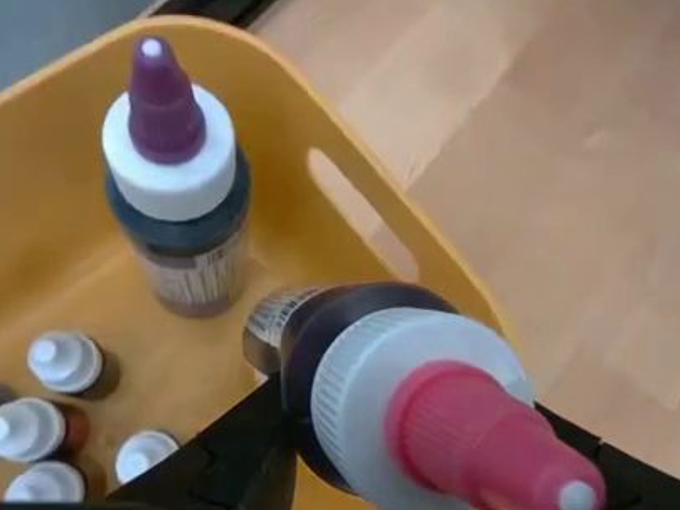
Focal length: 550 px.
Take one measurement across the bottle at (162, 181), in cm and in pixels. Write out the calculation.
Physical size ≈ 3.3 cm
Edge pixels: (108, 201), (241, 154)
Size in pixels = sqrt((241 - 108)^2 + (201 - 154)^2) = 141 px
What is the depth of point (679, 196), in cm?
25.6
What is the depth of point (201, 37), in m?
0.137
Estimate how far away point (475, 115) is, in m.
0.247
